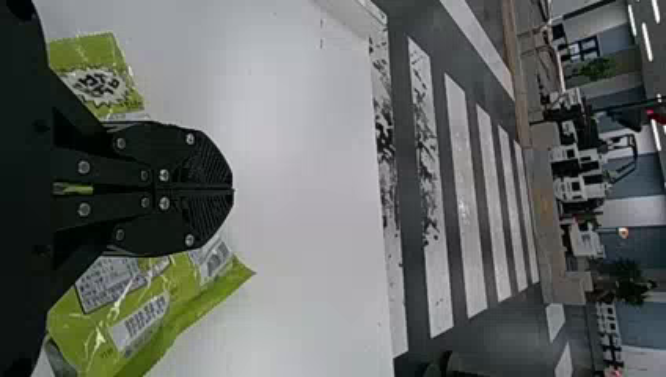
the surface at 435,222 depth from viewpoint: 2.61 m
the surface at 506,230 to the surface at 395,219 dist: 2.77 m
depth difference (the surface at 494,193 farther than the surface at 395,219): 1.88 m
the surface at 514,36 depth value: 6.10 m
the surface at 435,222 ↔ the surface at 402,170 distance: 0.57 m
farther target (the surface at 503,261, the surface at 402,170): the surface at 503,261
